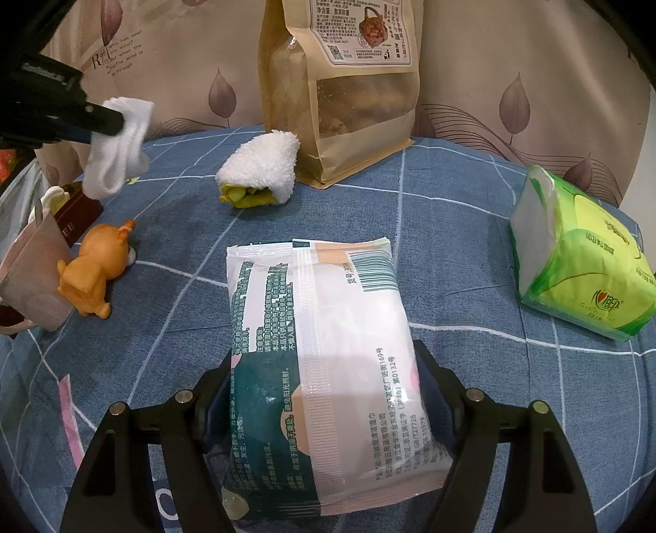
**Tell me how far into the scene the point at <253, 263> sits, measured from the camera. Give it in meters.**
Maybe 0.126 meters.

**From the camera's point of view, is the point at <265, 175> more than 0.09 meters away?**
Yes.

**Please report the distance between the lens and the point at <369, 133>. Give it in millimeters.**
205 millimeters.

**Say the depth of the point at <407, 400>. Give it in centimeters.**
7.8 centimeters or so.

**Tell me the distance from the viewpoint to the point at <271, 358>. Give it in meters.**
Looks like 0.087 meters.

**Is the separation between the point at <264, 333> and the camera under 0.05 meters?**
No.

